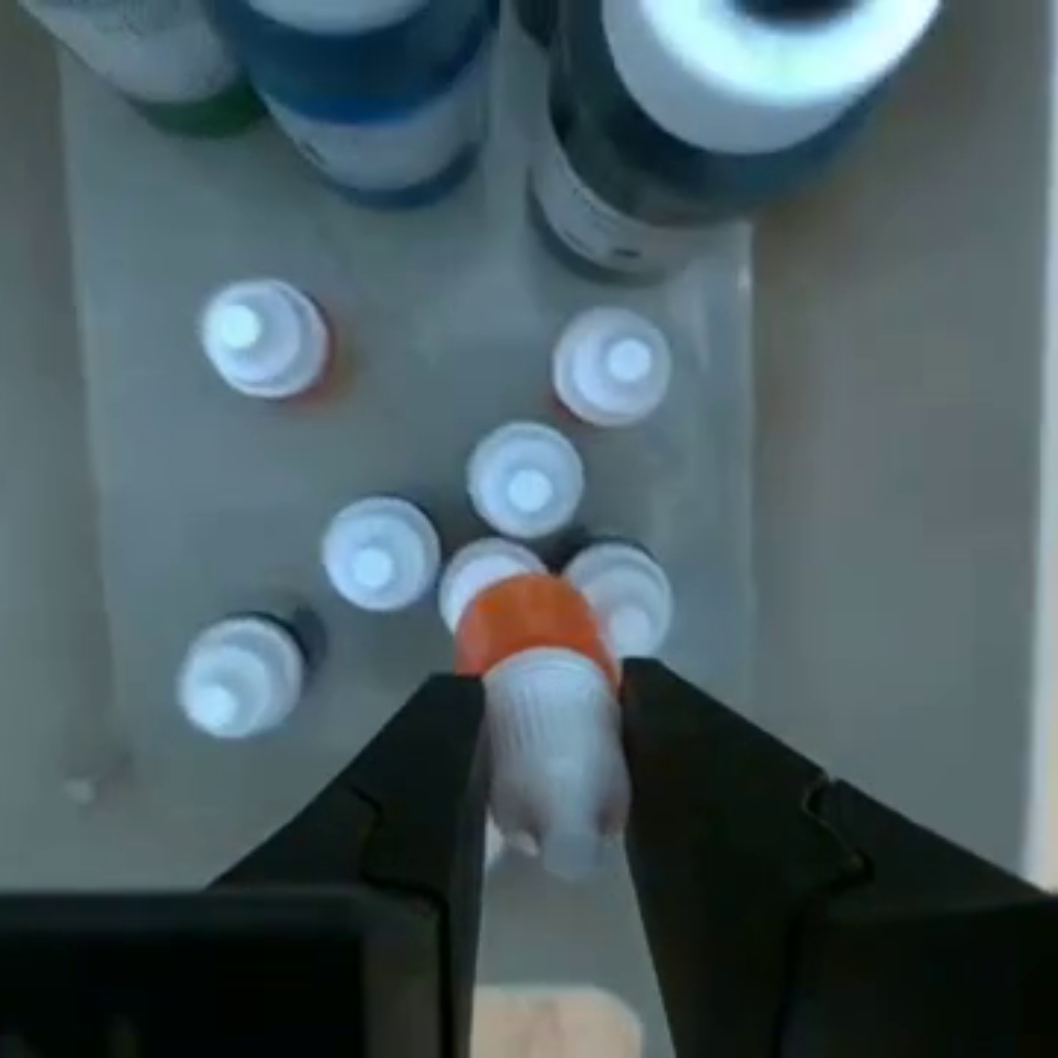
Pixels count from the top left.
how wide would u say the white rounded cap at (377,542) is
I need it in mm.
approximately 17mm
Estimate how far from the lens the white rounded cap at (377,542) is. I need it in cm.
approximately 13.7cm
